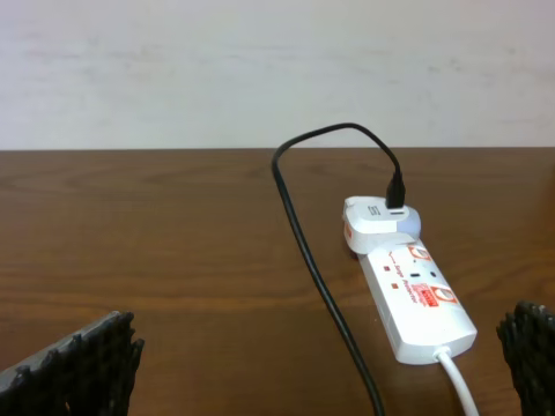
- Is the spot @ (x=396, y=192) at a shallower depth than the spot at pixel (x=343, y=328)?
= No
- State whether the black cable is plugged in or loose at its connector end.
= The black cable's connector is plugged into the white adapter.
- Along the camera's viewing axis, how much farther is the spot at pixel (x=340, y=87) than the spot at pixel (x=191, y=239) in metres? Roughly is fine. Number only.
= 0.16
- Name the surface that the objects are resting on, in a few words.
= A brown wooden tabletop
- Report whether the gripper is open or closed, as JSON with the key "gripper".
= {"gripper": "open"}
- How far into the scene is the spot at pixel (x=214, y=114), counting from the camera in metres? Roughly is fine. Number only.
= 0.59
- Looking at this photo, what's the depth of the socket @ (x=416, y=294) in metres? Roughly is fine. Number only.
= 0.30
